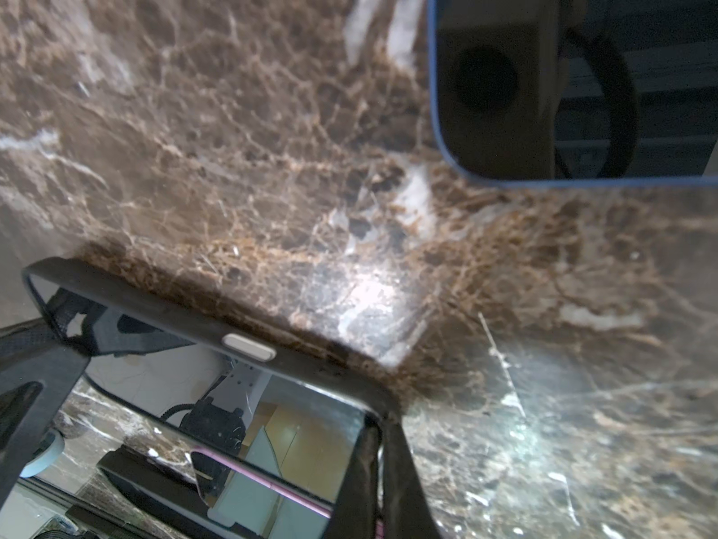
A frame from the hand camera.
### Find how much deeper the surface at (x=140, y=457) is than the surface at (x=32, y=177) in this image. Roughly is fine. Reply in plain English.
The surface at (x=140, y=457) sits 11 centimetres further back.

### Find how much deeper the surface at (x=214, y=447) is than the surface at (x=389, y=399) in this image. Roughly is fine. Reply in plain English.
The surface at (x=214, y=447) sits 5 centimetres further back.

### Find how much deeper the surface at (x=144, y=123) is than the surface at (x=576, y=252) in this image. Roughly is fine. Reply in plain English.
The surface at (x=144, y=123) sits 3 centimetres further back.

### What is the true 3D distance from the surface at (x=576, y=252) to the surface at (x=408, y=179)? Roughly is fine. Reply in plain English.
It comes to 4 centimetres.

